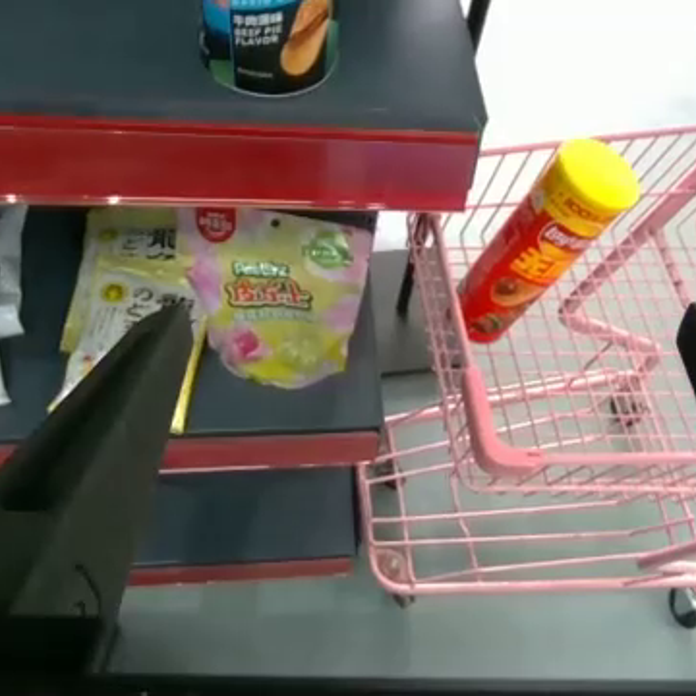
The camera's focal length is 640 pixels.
### Point to the cart, then give the depth in centimeters.
(486, 455), 45.2 centimeters

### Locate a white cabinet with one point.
white cabinet not visible

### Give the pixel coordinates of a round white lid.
not in view

